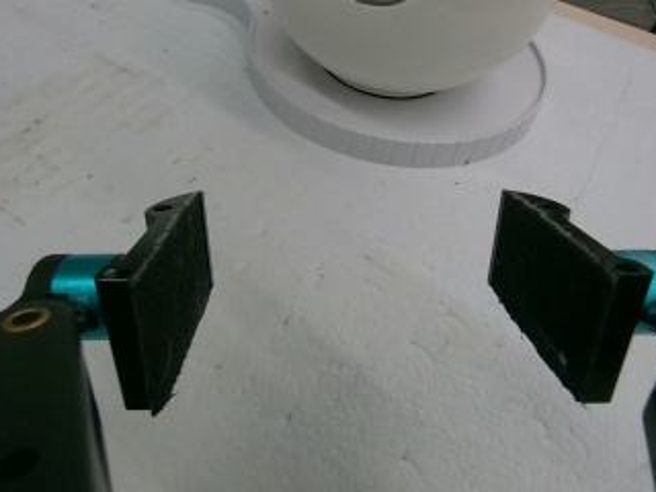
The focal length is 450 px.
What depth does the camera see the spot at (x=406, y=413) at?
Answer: I'd say 0.146 m.
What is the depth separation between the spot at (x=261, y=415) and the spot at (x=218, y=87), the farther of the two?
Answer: It's 0.096 m farther away.
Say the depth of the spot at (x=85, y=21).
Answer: That's 0.263 m.
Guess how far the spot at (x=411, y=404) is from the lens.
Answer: The depth is 0.148 m.
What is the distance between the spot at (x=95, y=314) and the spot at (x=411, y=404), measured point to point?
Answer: Straight line: 0.105 m.
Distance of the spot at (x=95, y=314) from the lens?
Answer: The camera is 0.079 m from the spot at (x=95, y=314).
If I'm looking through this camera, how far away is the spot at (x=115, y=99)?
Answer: Roughly 0.224 m.
